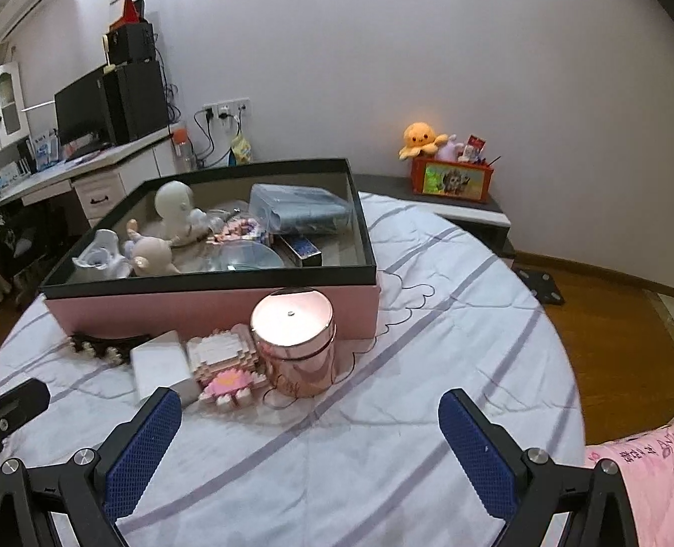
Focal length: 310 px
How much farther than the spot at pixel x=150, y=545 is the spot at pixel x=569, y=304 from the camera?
1.198 m
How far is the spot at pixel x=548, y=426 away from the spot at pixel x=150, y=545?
0.241 m
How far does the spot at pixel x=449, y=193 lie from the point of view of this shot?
1.194 m
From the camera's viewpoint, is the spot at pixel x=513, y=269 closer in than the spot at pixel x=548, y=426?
nope
